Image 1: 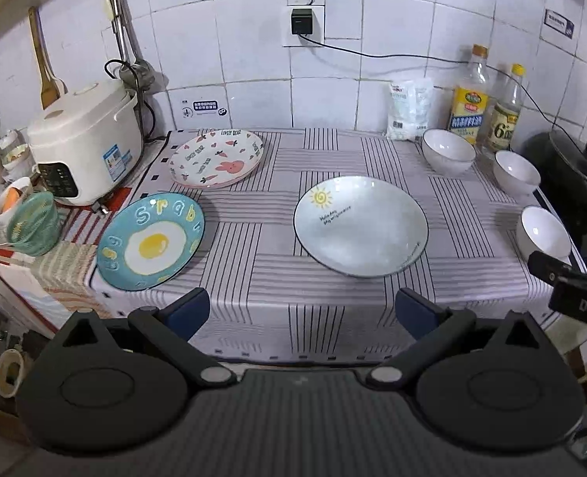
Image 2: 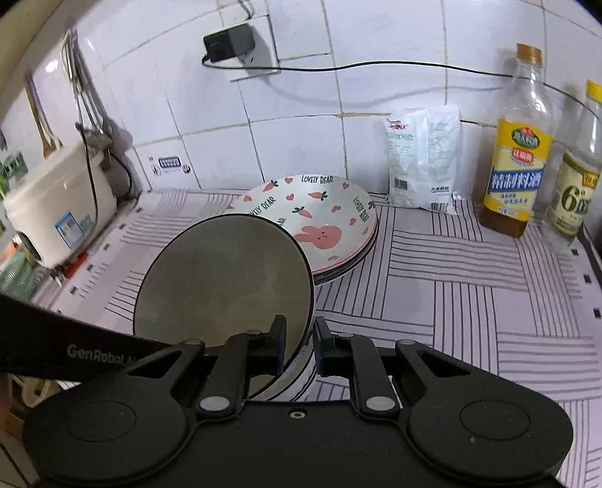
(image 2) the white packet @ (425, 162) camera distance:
31.5 cm
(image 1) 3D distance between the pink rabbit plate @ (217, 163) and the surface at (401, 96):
41.5 cm
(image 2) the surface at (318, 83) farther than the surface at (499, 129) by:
9.4 cm
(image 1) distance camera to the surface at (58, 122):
36.2 cm
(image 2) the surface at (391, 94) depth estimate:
31.4 cm
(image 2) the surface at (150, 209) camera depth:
51.5 cm
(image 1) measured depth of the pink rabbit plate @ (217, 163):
56.6 cm
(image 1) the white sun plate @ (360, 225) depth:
44.7 cm
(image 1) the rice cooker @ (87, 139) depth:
41.1 cm
